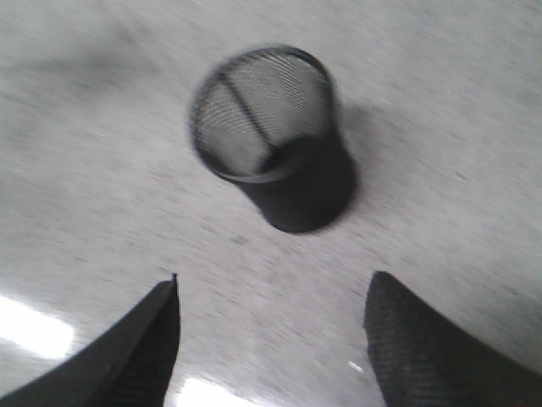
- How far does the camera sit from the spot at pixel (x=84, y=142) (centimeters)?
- around 41 cm
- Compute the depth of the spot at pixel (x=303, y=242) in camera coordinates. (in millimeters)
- around 297 mm
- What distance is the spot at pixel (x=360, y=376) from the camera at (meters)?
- around 0.25 m
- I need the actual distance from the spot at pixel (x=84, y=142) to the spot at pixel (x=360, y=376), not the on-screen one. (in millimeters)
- around 331 mm
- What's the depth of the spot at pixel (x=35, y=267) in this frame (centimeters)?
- around 37 cm
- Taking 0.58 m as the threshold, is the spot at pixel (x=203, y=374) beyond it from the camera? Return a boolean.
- false
